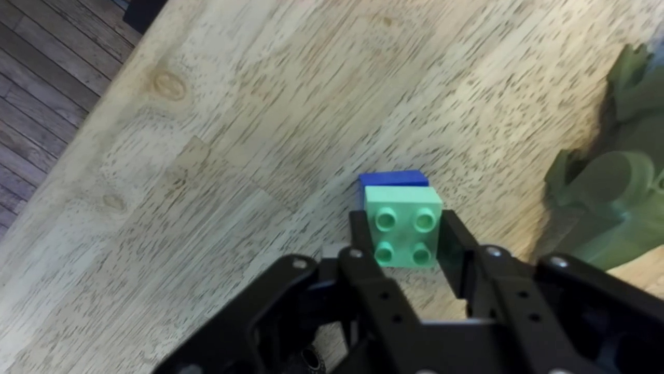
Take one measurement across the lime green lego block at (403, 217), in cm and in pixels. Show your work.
Physical size ≈ 3.5 cm
Edges: (402, 266), (404, 186)
Size in pixels = √((404 - 402)² + (266 - 186)²) = 80 px
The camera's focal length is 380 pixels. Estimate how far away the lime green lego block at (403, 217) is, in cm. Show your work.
Depth = focal length × physical size / size in pixels = 380 × 3.5 / 80 = 16.6 cm
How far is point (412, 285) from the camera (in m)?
0.216
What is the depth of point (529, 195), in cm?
20.1
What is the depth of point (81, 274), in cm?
20.3
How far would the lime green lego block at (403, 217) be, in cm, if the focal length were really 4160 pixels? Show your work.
Depth = focal length × physical size / size in pixels = 4160 × 3.5 / 80 = 182.0 cm
